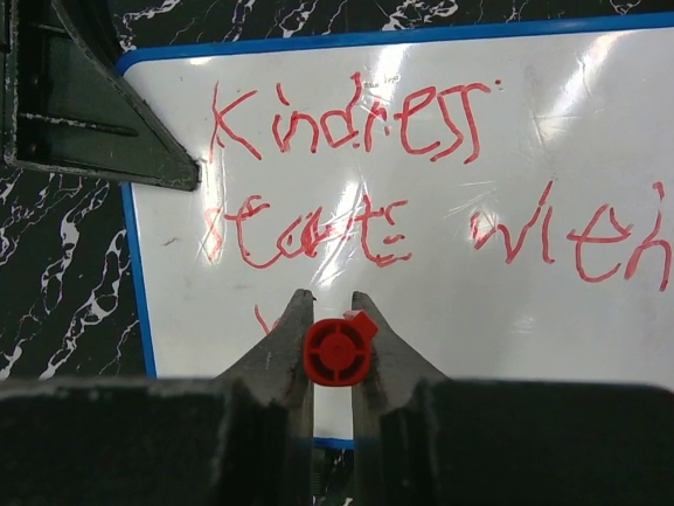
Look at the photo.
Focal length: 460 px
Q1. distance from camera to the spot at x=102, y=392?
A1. Approximately 3.4 cm.

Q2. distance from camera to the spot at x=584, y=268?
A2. Approximately 20.8 cm.

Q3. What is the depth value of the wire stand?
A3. Wire stand not visible.

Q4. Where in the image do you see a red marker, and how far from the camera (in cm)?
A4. x=339, y=351, 9.2 cm

